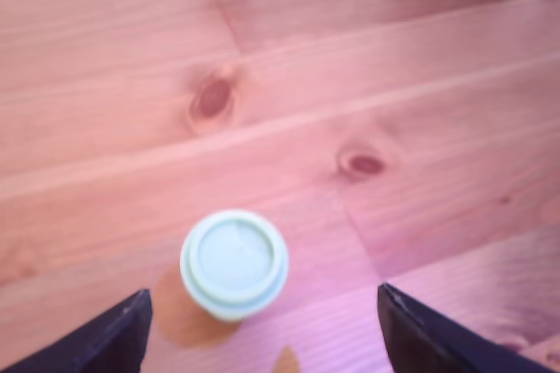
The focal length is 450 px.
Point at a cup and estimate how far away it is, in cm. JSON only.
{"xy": [234, 256], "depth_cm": 15.3}
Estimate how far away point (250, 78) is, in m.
0.24
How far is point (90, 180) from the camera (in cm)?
20.9
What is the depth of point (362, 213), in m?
0.21
